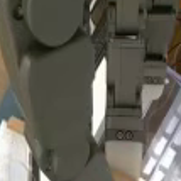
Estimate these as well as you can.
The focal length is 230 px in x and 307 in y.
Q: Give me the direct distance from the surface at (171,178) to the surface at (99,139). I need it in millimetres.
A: roughly 360 mm
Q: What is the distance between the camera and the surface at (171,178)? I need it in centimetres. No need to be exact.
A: roughly 23 cm
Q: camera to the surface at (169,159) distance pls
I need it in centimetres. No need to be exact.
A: roughly 24 cm
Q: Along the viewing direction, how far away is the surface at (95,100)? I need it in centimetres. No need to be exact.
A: roughly 65 cm
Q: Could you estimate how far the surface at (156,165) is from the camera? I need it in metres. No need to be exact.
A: roughly 0.25 m
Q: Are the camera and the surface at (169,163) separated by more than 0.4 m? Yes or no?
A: no
